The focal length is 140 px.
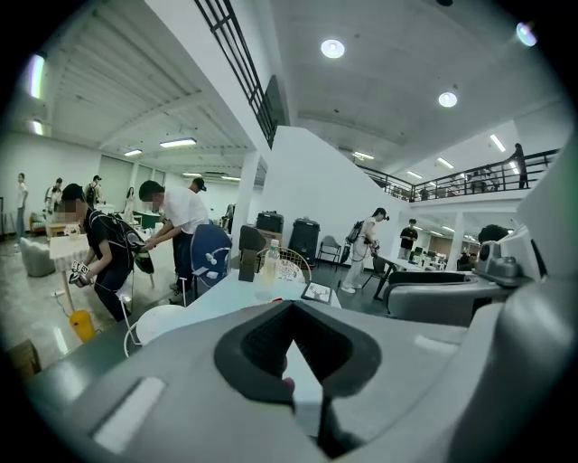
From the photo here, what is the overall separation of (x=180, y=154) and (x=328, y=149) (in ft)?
14.766

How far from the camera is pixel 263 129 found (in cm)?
299.0

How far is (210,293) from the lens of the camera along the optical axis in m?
0.518

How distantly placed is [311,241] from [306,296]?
7.454 ft

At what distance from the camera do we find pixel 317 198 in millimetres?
3404

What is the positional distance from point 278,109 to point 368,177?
15.522 ft

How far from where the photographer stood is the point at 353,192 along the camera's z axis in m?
3.350

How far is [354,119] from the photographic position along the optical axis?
4.395 m

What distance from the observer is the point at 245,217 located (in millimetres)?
2785

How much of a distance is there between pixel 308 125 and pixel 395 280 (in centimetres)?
758.8

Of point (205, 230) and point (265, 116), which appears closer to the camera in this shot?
point (205, 230)

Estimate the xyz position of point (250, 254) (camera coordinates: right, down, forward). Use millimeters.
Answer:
(-225, 119, 750)

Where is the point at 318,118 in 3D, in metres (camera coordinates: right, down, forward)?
(1.237, -5.146, 4.957)

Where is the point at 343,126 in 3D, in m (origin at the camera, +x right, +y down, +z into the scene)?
(2.395, -4.851, 5.008)

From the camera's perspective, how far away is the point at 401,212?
4.458 metres

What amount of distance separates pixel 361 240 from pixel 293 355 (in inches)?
90.49

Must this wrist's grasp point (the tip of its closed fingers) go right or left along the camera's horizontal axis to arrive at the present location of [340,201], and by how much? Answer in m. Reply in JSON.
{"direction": "right", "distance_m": 1.276}

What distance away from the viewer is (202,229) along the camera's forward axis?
1149mm

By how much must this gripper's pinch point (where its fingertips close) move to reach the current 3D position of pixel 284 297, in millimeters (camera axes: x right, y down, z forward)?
(-39, 257, 510)

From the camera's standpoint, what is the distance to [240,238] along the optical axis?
6.173 ft

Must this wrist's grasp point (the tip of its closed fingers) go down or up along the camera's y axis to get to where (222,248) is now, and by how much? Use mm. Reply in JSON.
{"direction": "down", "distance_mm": 74}

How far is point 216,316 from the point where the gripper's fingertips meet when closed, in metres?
0.467

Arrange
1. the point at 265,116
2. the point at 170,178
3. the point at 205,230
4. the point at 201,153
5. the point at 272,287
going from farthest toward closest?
the point at 170,178 → the point at 201,153 → the point at 265,116 → the point at 205,230 → the point at 272,287

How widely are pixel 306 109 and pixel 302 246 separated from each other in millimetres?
5811

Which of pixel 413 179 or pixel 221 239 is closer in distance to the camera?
pixel 221 239

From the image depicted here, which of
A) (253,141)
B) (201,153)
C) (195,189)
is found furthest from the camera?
(201,153)

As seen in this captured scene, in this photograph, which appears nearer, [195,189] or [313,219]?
[195,189]
